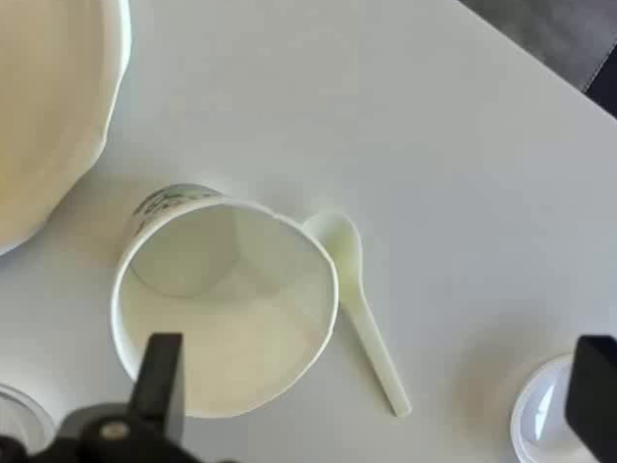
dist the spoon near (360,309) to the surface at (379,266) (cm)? 2.6
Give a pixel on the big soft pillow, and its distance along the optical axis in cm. Not in the image
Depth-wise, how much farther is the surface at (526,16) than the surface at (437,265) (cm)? 107.0
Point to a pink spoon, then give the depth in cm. Can't see any pink spoon
